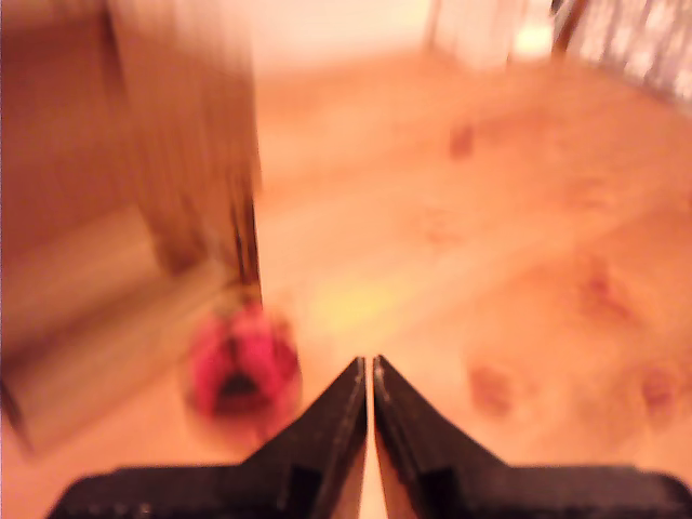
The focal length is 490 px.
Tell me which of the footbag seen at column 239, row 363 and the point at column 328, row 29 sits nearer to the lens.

the footbag seen at column 239, row 363

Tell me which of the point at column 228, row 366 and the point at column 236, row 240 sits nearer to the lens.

the point at column 228, row 366

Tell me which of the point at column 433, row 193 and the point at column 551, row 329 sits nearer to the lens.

the point at column 551, row 329

